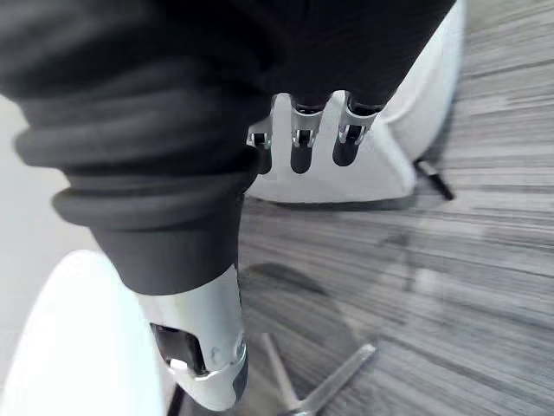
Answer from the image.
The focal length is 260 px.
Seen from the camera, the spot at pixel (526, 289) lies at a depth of 19.0 in.
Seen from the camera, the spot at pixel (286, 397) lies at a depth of 27.1 in.
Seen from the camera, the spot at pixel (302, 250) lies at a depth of 32.4 in.
